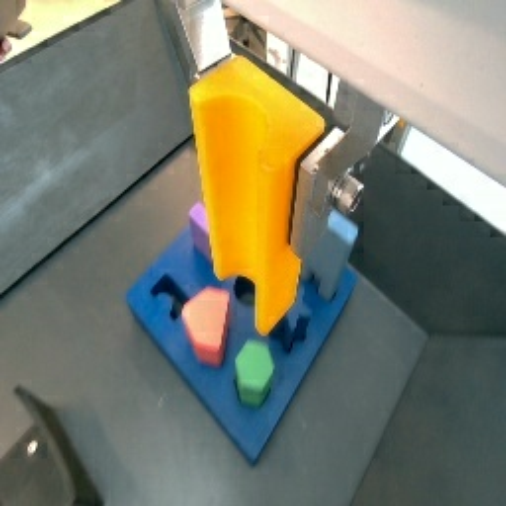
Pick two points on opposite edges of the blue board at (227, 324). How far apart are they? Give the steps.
Real size: about 23.8 cm
Edges: (142, 276), (307, 370)
Size in pixels = sqrt((307 - 142)^2 + (370 - 276)^2) = 190 px
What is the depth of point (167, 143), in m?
0.59
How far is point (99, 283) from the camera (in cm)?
47.6
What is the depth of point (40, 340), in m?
0.43
